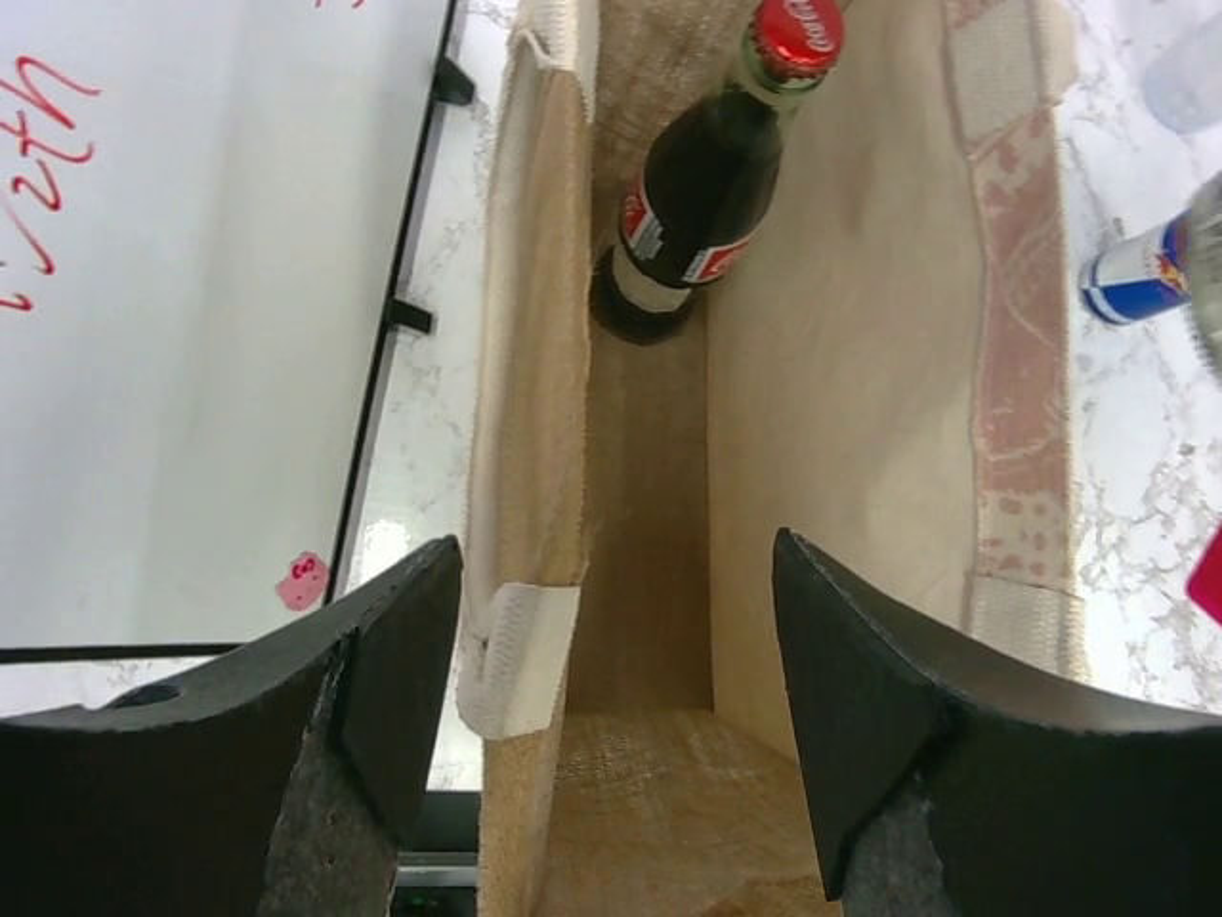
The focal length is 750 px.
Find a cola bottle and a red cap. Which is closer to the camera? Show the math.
Cola bottle: at (697, 199), depth ≈ 28.6 cm
Red cap: at (799, 33), depth ≈ 21.1 cm
Depths: 21.1 < 28.6
Answer: red cap
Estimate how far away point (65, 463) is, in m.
0.274
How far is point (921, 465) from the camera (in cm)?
24.8
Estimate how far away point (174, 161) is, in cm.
30.1
